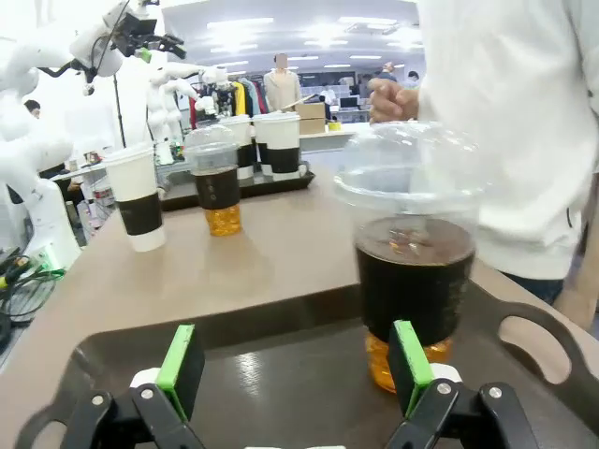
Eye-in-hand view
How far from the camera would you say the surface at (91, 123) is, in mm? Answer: That's 2108 mm.
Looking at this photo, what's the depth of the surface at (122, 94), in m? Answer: 2.353 m from the camera.
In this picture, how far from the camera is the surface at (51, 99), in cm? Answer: 216.7 cm from the camera.
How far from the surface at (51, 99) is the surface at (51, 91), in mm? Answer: Around 81 mm.
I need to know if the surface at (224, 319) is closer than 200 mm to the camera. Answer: no
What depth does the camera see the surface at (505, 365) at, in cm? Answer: Looks like 22.7 cm.
